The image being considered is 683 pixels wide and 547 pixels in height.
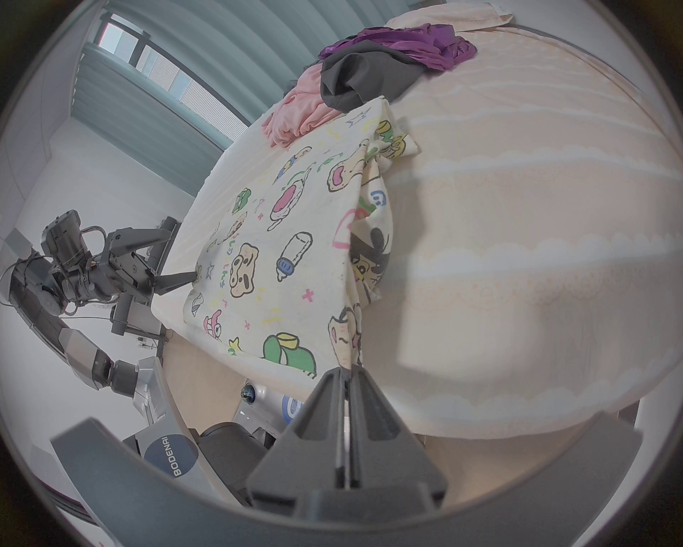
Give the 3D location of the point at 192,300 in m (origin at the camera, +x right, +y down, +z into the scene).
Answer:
(-0.205, 0.036, 0.211)

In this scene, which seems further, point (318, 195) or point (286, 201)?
point (286, 201)

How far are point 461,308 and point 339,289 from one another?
0.06 metres

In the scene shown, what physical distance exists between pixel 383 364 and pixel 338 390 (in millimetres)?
39

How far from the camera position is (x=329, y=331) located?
0.09 metres

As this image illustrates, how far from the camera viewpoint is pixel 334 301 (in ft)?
0.28

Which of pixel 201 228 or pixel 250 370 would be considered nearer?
pixel 250 370

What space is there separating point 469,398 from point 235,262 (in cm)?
19.8

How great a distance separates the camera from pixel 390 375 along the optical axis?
0.09m

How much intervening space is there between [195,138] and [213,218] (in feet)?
6.45

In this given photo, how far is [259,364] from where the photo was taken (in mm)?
150

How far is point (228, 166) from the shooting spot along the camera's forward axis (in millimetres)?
671

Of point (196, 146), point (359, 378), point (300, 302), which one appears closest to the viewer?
point (359, 378)

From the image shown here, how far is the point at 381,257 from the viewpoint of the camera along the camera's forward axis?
10.0cm

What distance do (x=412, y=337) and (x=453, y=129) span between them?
181 mm

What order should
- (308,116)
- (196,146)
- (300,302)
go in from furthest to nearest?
(196,146), (308,116), (300,302)

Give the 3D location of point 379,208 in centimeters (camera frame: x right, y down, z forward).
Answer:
(2.0, -3.4, 9.1)

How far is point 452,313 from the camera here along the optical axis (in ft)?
0.28

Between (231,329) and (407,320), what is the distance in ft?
0.47

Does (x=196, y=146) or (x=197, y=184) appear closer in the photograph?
(x=196, y=146)

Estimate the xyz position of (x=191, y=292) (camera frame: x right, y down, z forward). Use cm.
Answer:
(-22.4, 2.7, 22.9)

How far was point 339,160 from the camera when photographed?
0.373 ft

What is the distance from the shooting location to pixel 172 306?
1.316 feet
